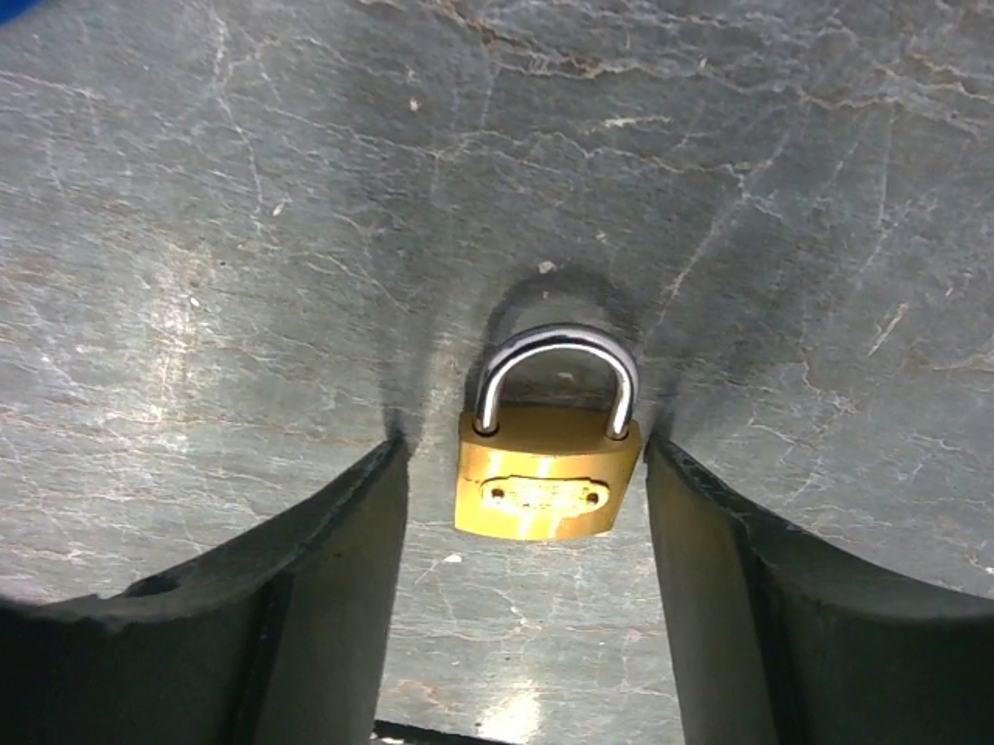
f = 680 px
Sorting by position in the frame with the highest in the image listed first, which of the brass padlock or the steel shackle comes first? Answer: the steel shackle
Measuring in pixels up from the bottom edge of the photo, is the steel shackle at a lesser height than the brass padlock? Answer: no
